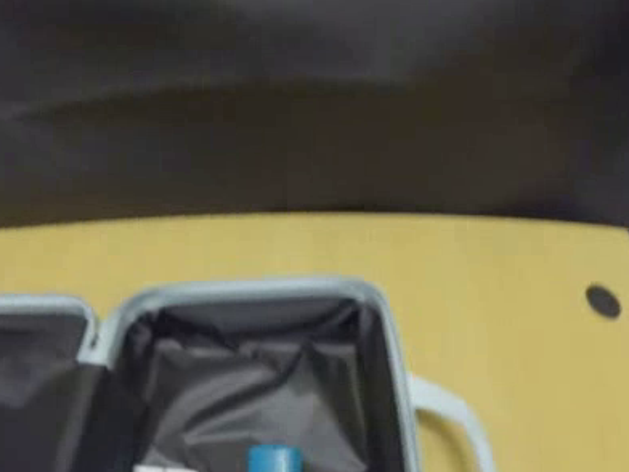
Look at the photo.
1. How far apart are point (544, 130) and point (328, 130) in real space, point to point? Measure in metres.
0.279 m.
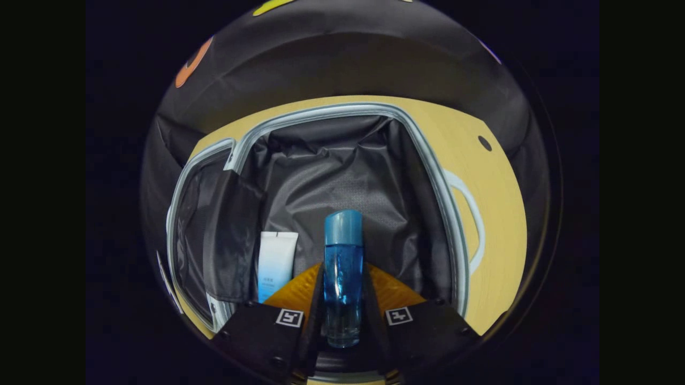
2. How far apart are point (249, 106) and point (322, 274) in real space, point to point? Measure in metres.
0.547 m.
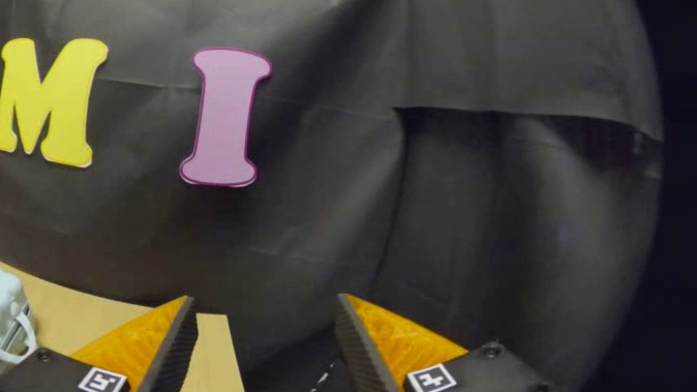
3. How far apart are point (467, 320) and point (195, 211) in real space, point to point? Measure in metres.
0.653 m.
